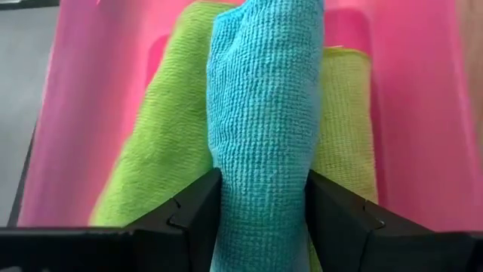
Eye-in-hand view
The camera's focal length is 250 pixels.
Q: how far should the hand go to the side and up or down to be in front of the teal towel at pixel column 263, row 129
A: 0.3 centimeters left / 2.7 centimeters up.
